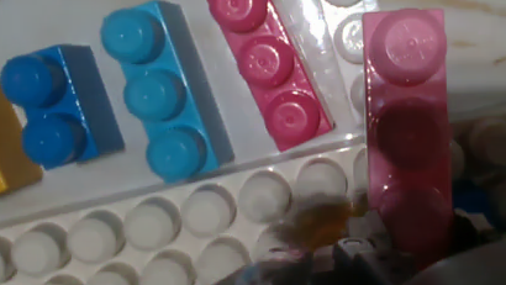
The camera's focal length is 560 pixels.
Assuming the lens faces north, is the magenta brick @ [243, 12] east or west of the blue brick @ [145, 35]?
east
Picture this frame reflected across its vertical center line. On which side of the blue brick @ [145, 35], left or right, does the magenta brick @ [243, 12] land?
left
